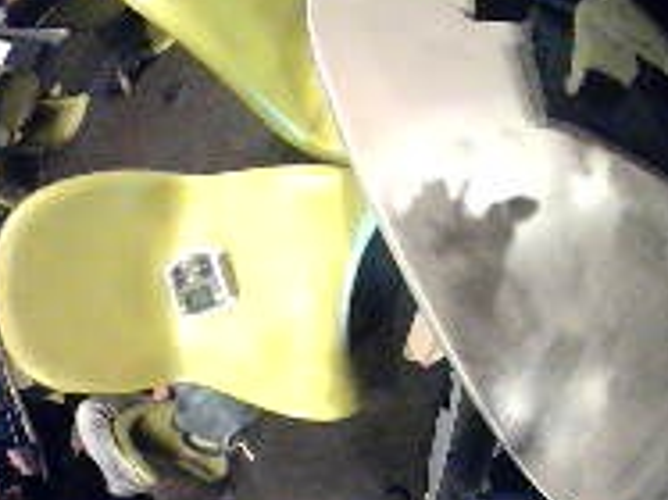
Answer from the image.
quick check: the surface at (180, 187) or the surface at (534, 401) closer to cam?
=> the surface at (534, 401)
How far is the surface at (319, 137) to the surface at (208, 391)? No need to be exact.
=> about 0.91 metres
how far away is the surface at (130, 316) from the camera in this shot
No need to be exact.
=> about 0.47 metres
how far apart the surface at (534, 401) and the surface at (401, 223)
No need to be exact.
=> about 0.14 metres
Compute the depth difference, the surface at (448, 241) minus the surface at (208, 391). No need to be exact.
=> about -0.68 metres
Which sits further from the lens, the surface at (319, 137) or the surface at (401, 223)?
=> the surface at (319, 137)
